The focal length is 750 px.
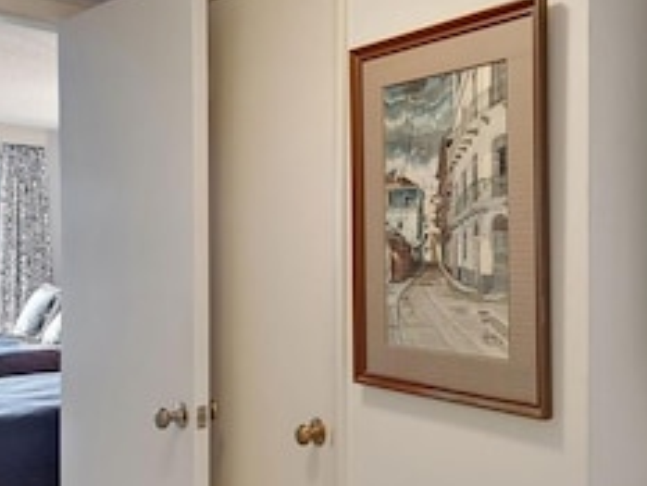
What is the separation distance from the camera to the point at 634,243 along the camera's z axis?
124cm

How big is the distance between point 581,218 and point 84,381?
5.94ft

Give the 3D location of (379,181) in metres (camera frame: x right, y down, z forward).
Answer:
(0.13, -0.13, 1.60)

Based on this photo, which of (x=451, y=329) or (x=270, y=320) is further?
(x=270, y=320)

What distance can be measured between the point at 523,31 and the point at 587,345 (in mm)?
551

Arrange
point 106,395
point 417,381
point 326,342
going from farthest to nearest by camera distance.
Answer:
1. point 106,395
2. point 326,342
3. point 417,381

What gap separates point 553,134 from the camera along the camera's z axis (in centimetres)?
123

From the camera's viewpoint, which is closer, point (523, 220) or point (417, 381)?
point (523, 220)

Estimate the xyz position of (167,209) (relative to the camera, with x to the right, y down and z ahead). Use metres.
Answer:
(-0.38, -0.09, 2.16)

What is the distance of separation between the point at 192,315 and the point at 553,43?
1.20 metres

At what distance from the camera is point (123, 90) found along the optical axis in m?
2.35

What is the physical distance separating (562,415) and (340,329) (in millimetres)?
668

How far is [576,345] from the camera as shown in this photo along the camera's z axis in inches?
47.1

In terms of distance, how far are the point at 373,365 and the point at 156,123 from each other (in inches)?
38.7

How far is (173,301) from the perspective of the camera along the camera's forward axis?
2.13 m

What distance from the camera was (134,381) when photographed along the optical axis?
2.28 m

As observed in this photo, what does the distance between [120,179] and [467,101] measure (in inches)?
51.2

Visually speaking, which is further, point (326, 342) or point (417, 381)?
point (326, 342)

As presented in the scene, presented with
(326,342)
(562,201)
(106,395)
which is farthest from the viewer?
(106,395)

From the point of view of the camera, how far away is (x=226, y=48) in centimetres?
224

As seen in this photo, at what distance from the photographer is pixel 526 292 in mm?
1264

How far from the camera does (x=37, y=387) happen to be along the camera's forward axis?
13.9ft

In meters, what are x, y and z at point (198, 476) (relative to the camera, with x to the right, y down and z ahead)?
(-0.29, 0.59, 2.04)
